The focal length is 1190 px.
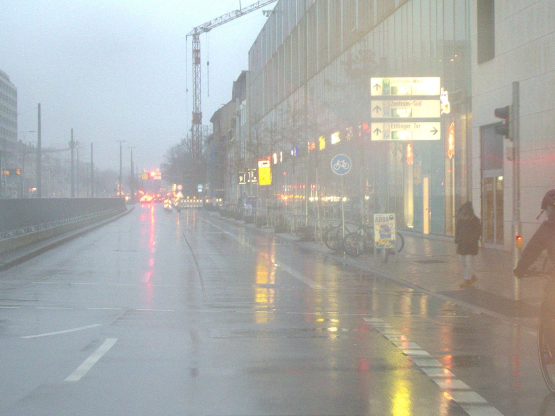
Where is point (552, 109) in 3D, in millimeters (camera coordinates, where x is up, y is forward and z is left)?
(2420, 29310, -6793)

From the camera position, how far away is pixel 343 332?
34.9m

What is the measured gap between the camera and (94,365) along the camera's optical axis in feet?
36.3

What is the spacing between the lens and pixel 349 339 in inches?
1368

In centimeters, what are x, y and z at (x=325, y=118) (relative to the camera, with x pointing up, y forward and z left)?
(226, 3012, -122)

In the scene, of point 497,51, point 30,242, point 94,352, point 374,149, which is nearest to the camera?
point 94,352

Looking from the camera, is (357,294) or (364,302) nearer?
(364,302)

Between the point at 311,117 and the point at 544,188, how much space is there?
6085 mm

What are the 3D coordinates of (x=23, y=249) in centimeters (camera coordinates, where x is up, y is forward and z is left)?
(-104, 3025, 646)

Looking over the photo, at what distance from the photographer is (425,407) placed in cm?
3001

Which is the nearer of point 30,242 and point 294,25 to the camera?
point 294,25

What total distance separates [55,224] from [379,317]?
571 inches

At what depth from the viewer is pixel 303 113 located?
30129mm

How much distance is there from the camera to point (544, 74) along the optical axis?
1170 inches

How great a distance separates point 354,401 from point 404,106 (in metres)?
7.51

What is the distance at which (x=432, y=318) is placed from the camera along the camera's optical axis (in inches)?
2524

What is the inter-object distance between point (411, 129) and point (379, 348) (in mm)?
5561

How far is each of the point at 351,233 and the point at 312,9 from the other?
382 inches

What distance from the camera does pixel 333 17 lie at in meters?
29.9

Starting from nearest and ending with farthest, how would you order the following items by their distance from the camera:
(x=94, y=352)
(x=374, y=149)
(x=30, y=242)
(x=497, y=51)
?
(x=94, y=352) < (x=497, y=51) < (x=30, y=242) < (x=374, y=149)

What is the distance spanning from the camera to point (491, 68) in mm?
34727

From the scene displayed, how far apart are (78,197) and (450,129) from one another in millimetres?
22900

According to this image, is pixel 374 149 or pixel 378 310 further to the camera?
pixel 374 149
